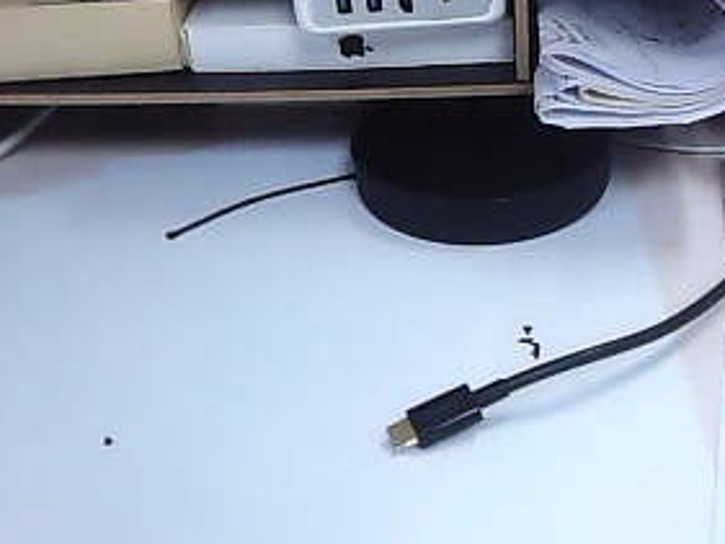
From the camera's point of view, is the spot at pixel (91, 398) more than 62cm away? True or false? false
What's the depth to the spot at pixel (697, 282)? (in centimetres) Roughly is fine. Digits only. 38
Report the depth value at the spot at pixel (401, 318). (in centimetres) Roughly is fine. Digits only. 38
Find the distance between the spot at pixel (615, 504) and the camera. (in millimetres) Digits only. 309
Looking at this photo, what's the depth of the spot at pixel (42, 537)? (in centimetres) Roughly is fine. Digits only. 32
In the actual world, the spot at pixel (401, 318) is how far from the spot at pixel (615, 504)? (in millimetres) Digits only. 100
